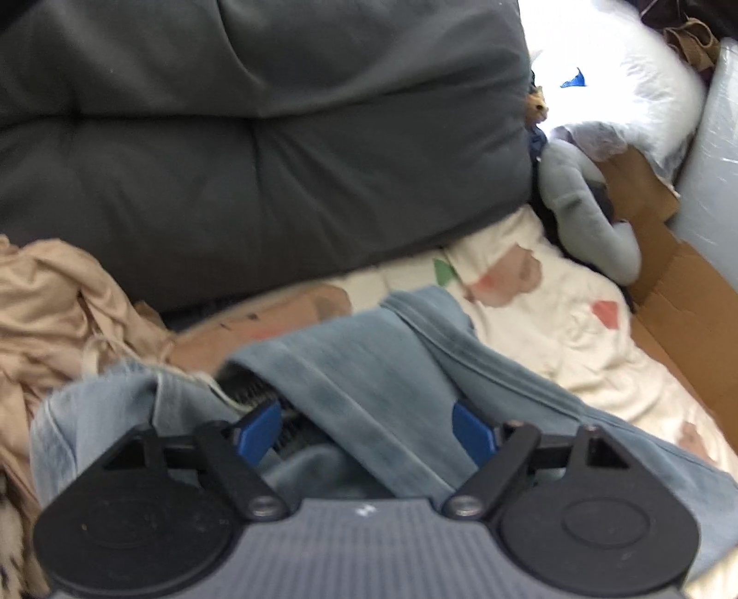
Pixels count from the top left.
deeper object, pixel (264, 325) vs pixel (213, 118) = pixel (264, 325)
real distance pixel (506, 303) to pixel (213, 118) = 43.0 cm
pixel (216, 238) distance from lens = 30.6 cm
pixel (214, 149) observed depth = 27.3 cm
